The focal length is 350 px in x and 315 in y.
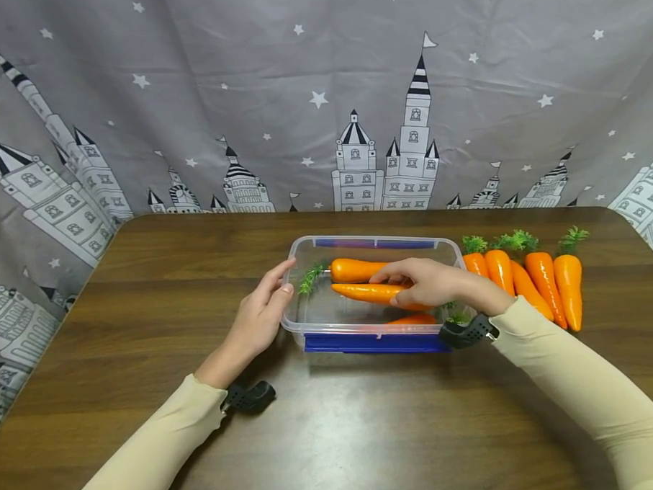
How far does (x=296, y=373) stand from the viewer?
1.565 feet

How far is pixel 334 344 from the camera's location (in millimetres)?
448

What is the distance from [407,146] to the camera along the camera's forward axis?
577mm

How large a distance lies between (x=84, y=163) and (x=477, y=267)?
0.69 meters

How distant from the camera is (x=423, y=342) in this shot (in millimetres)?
445

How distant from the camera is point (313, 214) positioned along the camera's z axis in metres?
0.70

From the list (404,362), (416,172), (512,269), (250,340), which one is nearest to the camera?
(250,340)

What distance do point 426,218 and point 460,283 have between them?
0.32 meters

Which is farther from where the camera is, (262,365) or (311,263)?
(311,263)

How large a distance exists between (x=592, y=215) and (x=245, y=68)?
0.72 metres

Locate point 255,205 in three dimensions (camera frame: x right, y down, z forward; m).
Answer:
(-0.135, -0.084, 0.692)

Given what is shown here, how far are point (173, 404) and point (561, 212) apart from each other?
773mm

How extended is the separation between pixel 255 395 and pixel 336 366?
11.2 centimetres

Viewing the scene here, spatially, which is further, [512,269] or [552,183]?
[552,183]

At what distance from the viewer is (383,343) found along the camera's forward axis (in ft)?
1.46

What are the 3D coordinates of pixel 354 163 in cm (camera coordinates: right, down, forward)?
(4.9, -15.7, 59.9)

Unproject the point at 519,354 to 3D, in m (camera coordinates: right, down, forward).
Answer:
(0.211, 0.134, 0.359)

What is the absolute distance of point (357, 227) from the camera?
664 mm

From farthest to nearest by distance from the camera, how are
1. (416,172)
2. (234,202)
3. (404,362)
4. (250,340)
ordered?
(234,202), (416,172), (404,362), (250,340)

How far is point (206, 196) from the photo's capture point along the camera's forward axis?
0.67 m

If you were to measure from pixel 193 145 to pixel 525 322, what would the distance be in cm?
56.2

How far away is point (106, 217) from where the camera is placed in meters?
0.68

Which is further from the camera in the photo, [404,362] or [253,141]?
[253,141]
